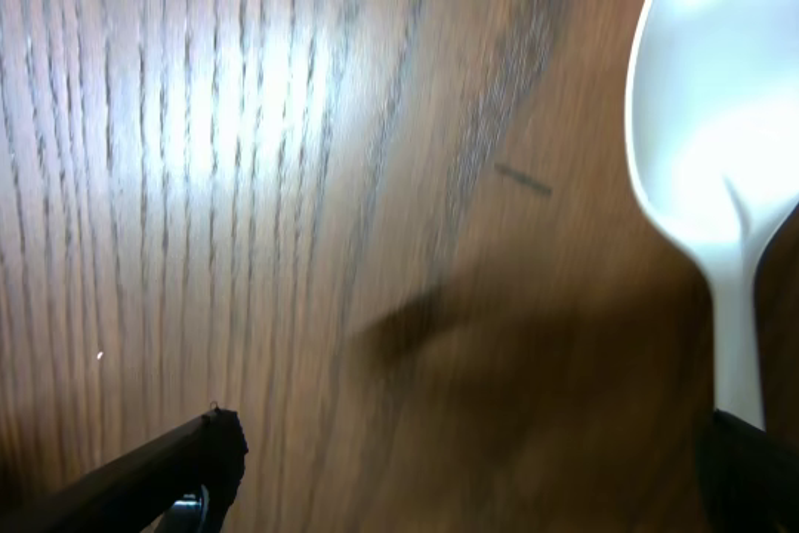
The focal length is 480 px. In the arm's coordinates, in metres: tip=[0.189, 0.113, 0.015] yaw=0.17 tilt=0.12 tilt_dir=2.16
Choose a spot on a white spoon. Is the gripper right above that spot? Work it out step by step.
White spoon: pixel (733, 79)
Where the gripper would land: (464, 359)
Offset right in the image ≈ 0.054 m
Offset up in the image ≈ 0.068 m
Image right, in the arm's axes = (cos(yaw), sin(yaw)) = (cos(0.17), sin(0.17)) = (0.986, 0.169)
Image up, in the arm's axes = (-sin(yaw), cos(yaw)) = (-0.169, 0.986)
Move = offset right × image right + offset up × image up = 0.054 × (0.986, 0.169) + 0.068 × (-0.169, 0.986) = (0.042, 0.076) m
Goal = tip + move = (0.189, 0.113) + (0.042, 0.076) = (0.231, 0.189) m
Distance to move = √(0.042² + 0.076²) = 0.087 m
Lined up (within 0.02 m)? 0.087 ≥ 0.02, so no
